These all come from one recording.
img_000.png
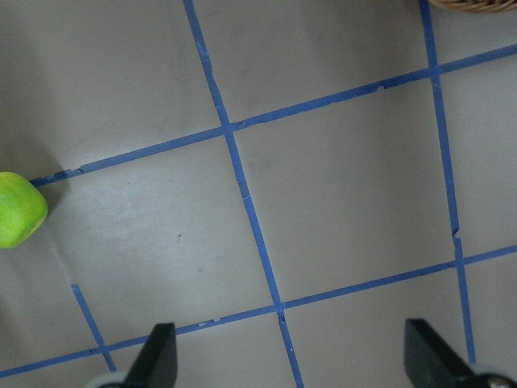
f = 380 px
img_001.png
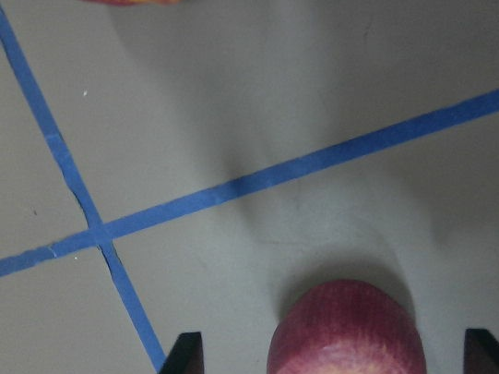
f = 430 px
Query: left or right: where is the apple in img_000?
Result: Left.
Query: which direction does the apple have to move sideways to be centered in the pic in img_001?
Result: Left.
